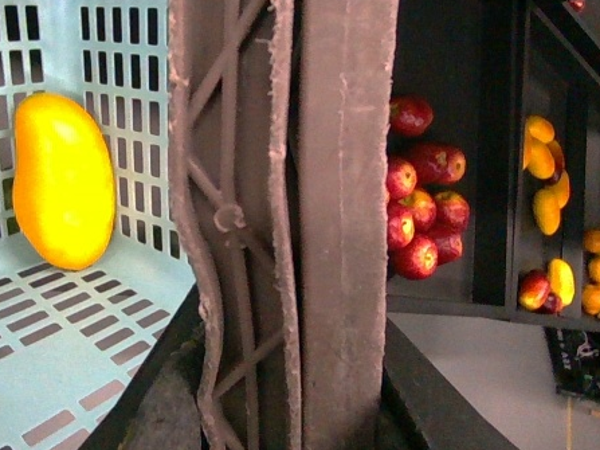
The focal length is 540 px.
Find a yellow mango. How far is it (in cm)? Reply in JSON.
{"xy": [65, 180], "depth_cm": 31.2}
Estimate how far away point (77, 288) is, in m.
0.32
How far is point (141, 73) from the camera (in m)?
0.30
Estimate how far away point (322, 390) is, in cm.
7.1
